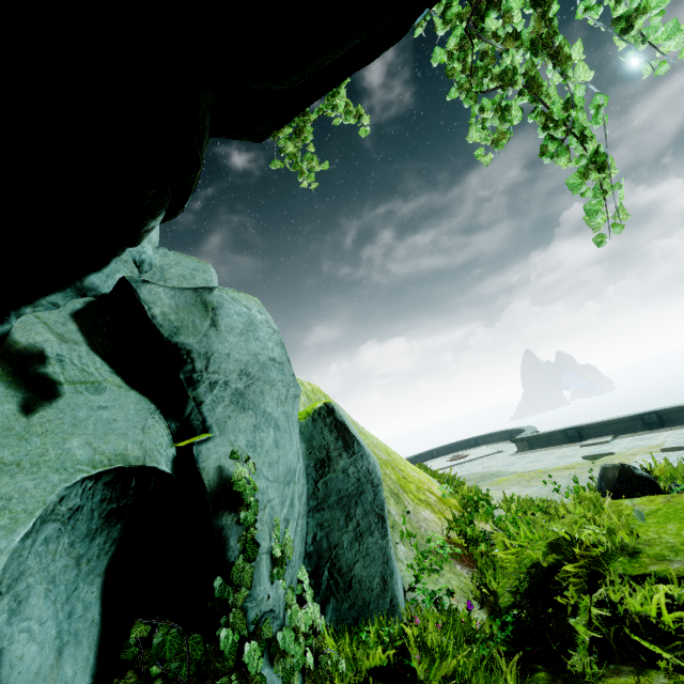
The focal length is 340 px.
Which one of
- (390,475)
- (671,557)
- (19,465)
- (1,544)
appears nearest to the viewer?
(1,544)

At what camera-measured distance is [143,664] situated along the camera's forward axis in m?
2.29

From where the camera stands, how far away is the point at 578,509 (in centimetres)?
415

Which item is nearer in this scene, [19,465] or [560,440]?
[19,465]

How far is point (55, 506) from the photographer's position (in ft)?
7.30

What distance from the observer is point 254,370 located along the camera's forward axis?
402 centimetres

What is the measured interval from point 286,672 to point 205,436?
2057 mm

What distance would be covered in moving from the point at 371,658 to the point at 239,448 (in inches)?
89.8

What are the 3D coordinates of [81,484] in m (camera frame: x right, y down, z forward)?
(-1.83, 1.00, 2.40)

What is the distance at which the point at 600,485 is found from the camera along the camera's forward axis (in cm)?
548

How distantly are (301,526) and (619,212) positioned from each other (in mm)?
4247

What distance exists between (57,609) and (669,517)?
589 cm

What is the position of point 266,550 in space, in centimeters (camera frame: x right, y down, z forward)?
(-67, 185, 303)

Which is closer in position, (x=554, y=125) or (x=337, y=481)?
(x=554, y=125)

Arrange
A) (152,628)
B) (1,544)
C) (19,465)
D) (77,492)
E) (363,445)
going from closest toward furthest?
1. (1,544)
2. (19,465)
3. (77,492)
4. (152,628)
5. (363,445)

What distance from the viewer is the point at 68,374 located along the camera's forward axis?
287 centimetres

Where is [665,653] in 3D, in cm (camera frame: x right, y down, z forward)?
(204, 197, 216)

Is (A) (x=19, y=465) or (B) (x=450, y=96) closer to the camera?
(A) (x=19, y=465)

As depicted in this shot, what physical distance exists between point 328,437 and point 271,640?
88.5 inches

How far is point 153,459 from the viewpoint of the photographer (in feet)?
9.29

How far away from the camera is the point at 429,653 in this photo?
9.29 feet

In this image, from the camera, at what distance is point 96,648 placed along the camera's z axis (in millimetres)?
2359

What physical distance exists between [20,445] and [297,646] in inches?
109
